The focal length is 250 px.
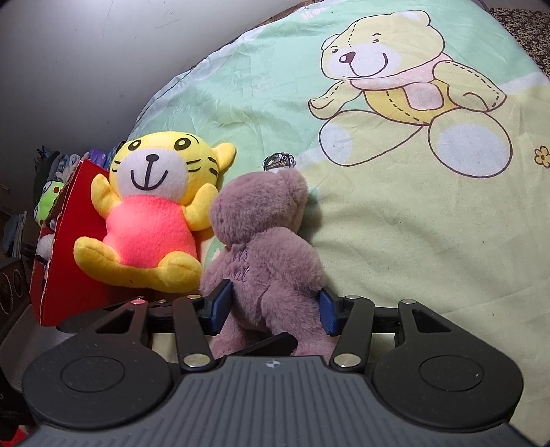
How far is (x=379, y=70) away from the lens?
203 mm

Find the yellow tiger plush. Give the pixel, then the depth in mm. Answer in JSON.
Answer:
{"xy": [151, 220], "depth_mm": 212}

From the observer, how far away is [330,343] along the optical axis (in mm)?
111

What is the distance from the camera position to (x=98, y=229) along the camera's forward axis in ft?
0.742

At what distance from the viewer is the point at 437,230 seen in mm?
136

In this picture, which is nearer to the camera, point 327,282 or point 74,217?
point 327,282

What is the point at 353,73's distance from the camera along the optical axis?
221 mm

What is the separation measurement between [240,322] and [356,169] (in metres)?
0.135

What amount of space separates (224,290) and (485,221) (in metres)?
0.157

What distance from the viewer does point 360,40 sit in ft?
0.760

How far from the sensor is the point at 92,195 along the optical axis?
0.215 meters

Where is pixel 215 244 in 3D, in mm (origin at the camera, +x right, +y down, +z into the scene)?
(-57, 20, 241)

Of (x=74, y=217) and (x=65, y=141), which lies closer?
(x=74, y=217)

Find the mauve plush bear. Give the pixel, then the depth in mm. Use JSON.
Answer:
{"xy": [264, 240], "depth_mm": 138}

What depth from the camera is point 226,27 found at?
434mm

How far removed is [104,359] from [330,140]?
21.1cm

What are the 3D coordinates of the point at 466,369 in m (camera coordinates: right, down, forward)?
(0.048, 0.037, 0.043)

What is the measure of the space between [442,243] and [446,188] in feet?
0.122

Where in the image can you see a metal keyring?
(279,160)

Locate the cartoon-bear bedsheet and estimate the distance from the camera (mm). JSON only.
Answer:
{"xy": [395, 213], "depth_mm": 156}

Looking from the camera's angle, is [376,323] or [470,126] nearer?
[376,323]

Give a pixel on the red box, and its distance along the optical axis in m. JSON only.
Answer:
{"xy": [69, 292], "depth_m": 0.182}
